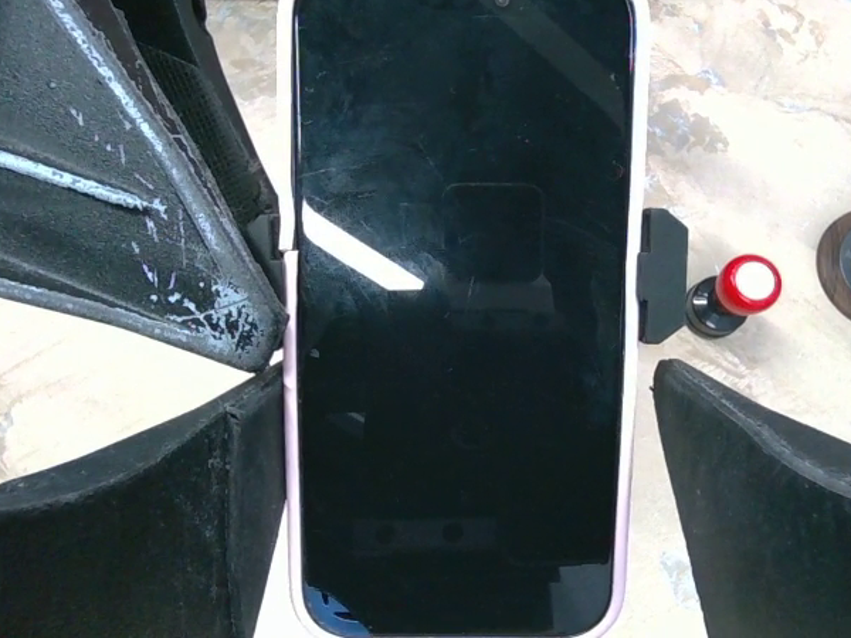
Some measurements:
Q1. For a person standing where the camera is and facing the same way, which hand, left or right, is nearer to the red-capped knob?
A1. right

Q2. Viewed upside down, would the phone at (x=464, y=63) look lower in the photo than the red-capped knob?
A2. yes

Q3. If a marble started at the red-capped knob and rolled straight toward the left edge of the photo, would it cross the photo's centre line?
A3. yes

